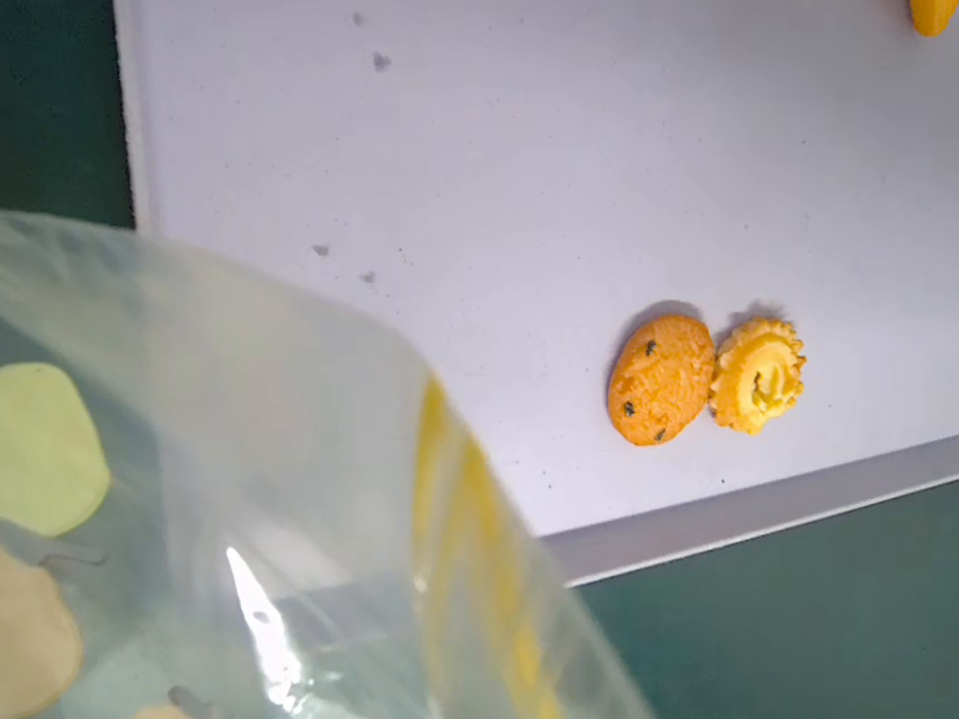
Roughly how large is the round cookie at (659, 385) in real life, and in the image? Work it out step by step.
Actual size ~ 4.2 cm
Edge pixels: (640, 444), (682, 316)
Size in the image = sqrt((682 - 640)**2 + (444 - 316)**2) = 135 px
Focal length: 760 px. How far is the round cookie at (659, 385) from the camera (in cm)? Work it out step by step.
Distance from the camera = focal length * actual size / size in the image = 760 * 4.2 / 135 = 23.6 cm
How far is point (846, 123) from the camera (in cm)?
25.3
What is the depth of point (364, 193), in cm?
19.4
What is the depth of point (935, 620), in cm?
38.4
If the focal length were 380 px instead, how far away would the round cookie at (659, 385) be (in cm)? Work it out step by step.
Distance from the camera = focal length * actual size / size in the image = 380 * 4.2 / 135 = 11.8 cm
